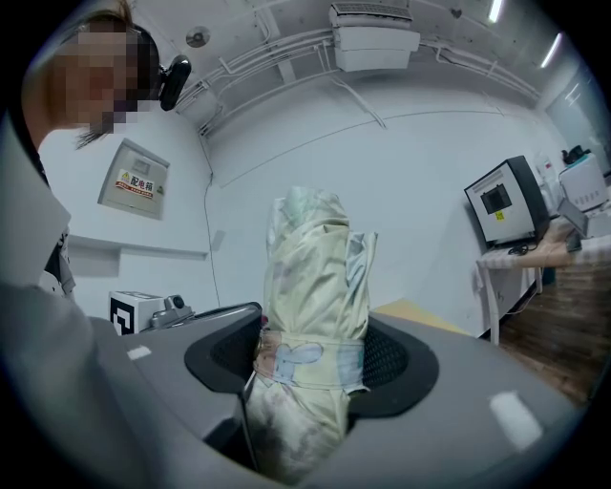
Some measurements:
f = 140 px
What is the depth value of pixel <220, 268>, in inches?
45.8 in.

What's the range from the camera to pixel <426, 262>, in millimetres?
804 mm.

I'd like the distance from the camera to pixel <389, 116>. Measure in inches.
39.6 in.

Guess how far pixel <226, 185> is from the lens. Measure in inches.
50.5 in.

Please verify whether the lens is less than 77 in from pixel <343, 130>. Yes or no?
Yes.

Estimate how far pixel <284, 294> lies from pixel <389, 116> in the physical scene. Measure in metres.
1.720 m.

